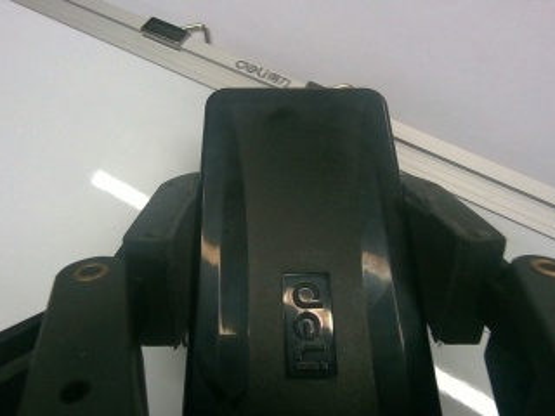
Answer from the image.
[INFO] measured distance the glossy black eraser at pixel column 293, row 156 to pixel column 58, row 26: 131 mm
[INFO] the glossy black eraser at pixel column 293, row 156 depth (from camera): 91 mm
[INFO] real distance pixel column 465, row 222 to the board at pixel column 16, row 130: 147 mm
